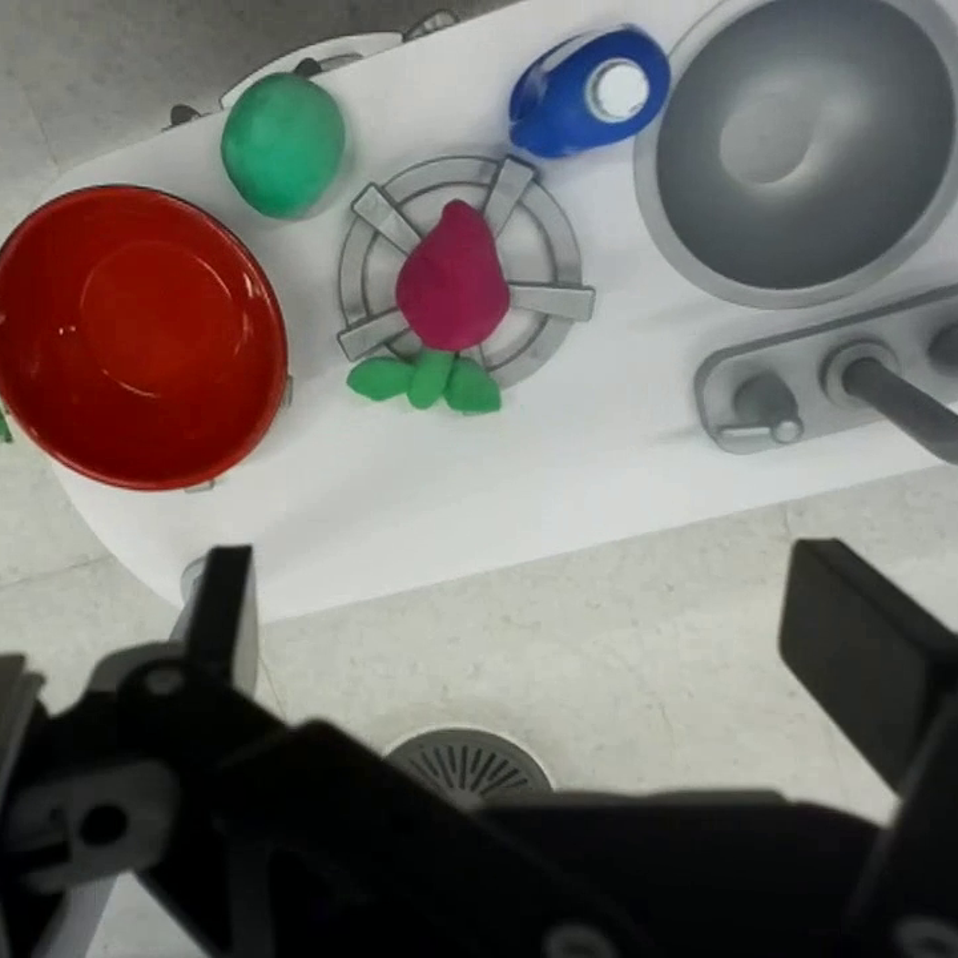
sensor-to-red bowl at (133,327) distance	55 centimetres
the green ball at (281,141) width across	6 centimetres
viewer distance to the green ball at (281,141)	47 centimetres
